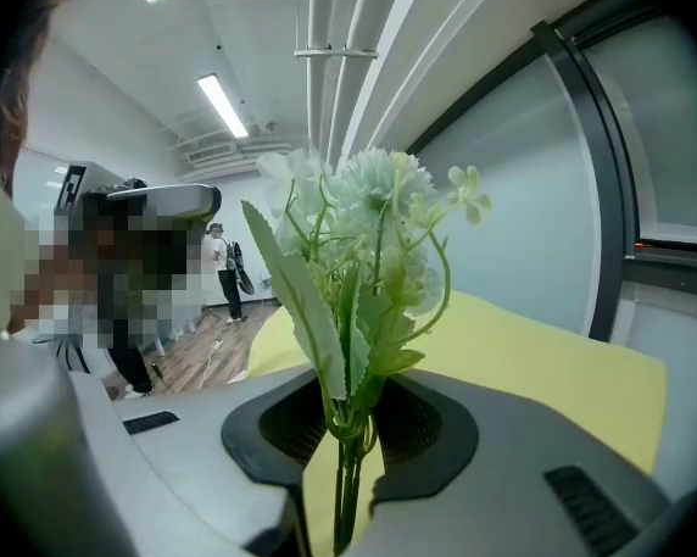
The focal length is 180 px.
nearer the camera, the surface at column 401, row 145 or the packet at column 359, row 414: no packet in view
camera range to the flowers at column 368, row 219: 0.09 m
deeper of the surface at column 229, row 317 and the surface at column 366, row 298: the surface at column 229, row 317
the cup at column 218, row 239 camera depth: not in frame
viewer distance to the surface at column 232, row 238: 3.16 m
